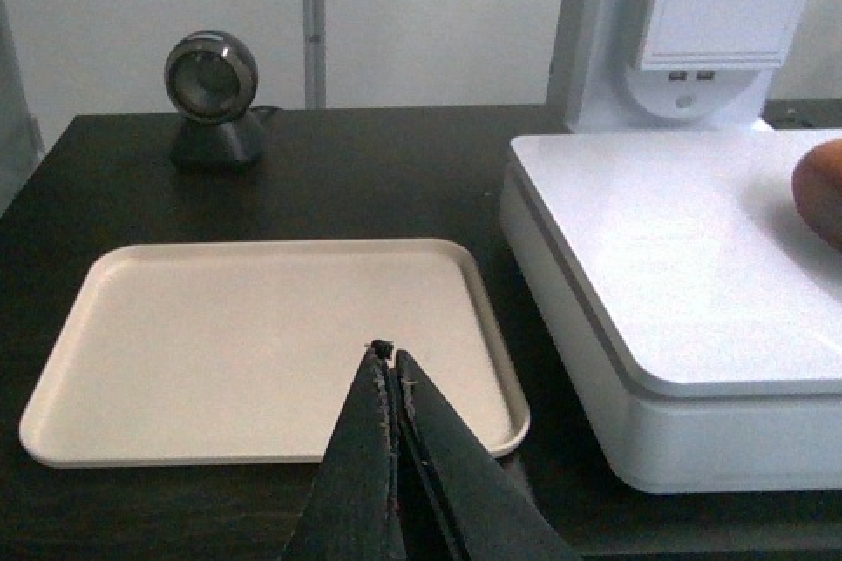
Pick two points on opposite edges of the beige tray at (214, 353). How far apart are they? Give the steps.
Actual size ≈ 30.2 cm
Edge pixels: (49, 358), (502, 345)
Apparent size = sqrt((502 - 49)^2 + (358 - 345)^2) = 453 px
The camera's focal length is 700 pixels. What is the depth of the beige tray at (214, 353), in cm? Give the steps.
Depth = focal length * actual size / apparent size = 700 * 30.2 / 453 = 46.7 cm
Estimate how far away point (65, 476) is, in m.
0.40
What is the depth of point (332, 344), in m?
0.48
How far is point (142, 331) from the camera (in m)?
0.50
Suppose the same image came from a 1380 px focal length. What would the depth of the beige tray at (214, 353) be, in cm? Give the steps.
Depth = focal length * actual size / apparent size = 1380 * 30.2 / 453 = 92.0 cm
